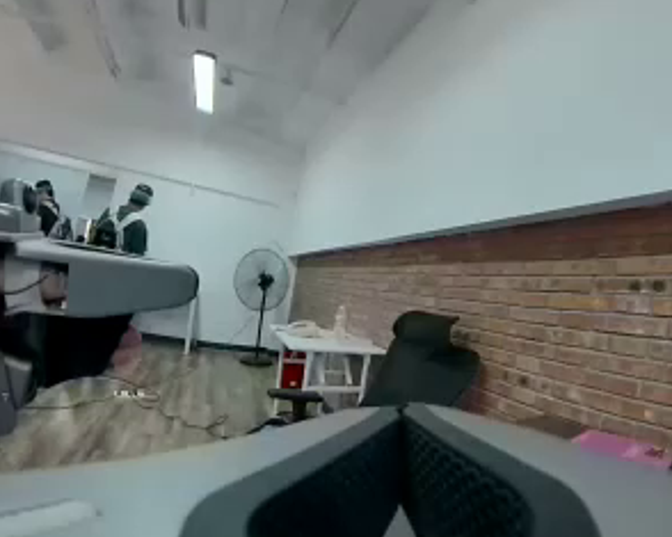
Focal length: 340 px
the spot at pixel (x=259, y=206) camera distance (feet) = 15.0
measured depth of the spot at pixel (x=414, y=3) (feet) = 6.3
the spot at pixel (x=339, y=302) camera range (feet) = 9.7
